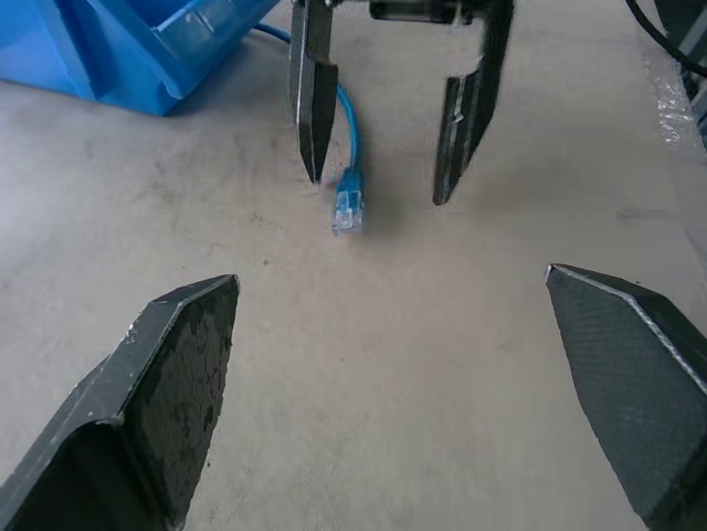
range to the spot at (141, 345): 7 cm
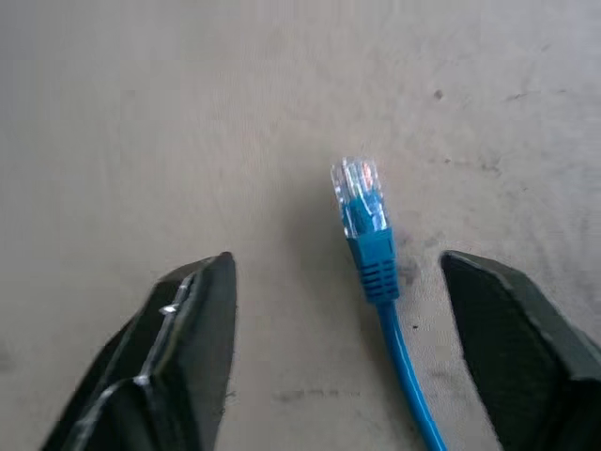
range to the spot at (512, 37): 11 cm
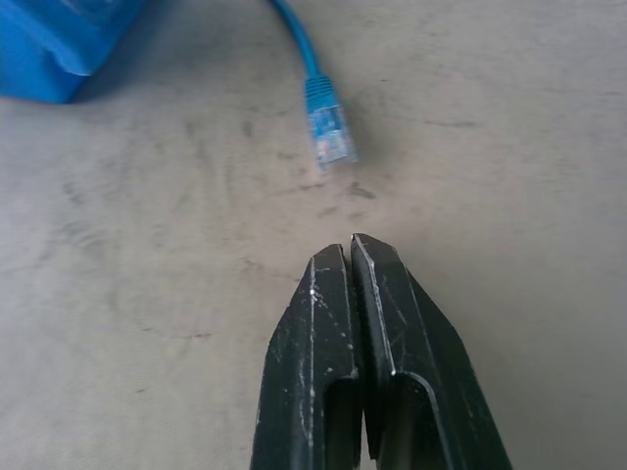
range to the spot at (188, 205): 12 cm
